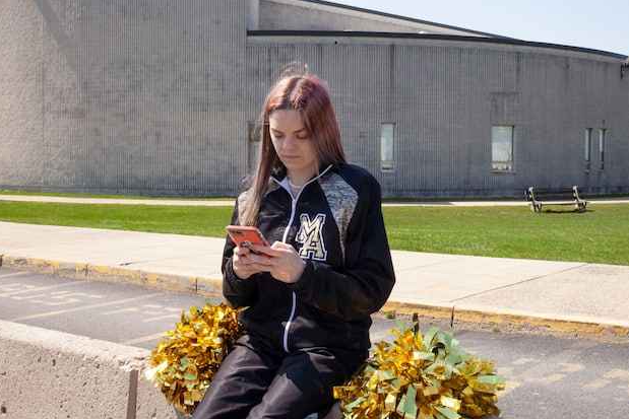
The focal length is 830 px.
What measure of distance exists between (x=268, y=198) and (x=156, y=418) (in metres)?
1.03

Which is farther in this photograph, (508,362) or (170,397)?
(508,362)

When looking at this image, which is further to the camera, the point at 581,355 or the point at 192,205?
the point at 192,205

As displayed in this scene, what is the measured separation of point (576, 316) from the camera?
782 cm

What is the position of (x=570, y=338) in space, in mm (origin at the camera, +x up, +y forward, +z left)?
(-1205, 7650, -2387)

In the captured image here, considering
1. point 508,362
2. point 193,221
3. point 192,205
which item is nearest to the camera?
point 508,362

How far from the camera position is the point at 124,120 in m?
33.6

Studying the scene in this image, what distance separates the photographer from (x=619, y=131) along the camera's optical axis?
38.3 meters

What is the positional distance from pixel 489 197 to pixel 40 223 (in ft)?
63.8

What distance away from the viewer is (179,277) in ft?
34.9

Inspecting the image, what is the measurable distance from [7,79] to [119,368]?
118ft

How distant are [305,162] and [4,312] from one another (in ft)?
21.4

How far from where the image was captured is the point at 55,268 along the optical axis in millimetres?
12187

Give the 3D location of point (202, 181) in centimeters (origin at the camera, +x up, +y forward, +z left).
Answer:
(113, 3301, 441)

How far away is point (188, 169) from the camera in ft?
109

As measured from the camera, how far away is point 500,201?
105 ft

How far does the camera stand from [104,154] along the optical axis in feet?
111

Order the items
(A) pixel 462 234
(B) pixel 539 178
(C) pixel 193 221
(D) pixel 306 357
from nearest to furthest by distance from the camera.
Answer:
(D) pixel 306 357
(A) pixel 462 234
(C) pixel 193 221
(B) pixel 539 178

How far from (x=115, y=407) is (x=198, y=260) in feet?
28.1

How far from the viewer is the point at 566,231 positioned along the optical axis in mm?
17748

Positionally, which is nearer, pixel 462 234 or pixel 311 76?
pixel 311 76

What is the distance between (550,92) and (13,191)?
23.4m

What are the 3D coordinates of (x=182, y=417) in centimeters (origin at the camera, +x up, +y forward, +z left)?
(-84, 342, 53)
